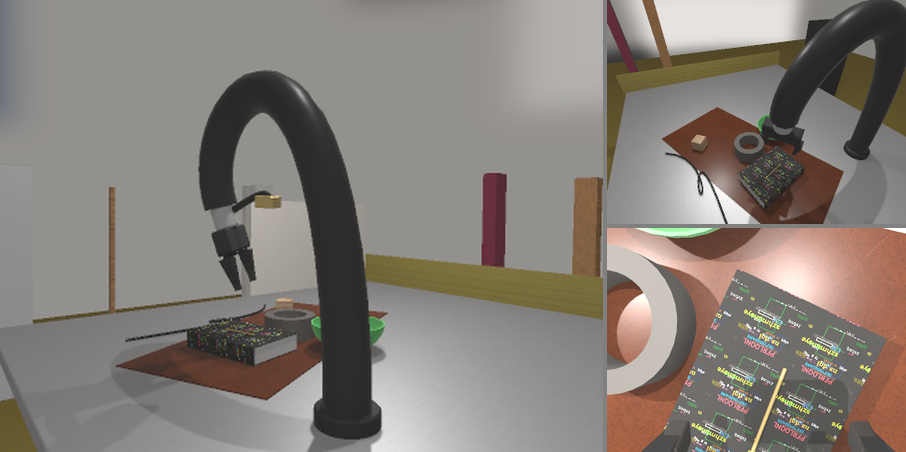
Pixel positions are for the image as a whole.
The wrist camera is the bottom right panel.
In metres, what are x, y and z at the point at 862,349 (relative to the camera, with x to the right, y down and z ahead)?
(0.083, 0.008, 0.242)

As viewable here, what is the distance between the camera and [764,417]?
0.25m

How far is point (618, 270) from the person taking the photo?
248mm

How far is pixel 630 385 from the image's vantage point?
248 millimetres

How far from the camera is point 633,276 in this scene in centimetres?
24.7

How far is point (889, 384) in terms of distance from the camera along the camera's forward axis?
27.2cm

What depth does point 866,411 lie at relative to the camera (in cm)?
27.5

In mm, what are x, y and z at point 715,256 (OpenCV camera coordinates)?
(-36, -74, 288)

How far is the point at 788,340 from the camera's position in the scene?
24.9cm

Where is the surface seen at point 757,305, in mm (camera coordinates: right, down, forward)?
(1, -27, 251)

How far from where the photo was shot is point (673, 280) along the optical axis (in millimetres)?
269

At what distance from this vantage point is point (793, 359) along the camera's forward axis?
0.25 meters
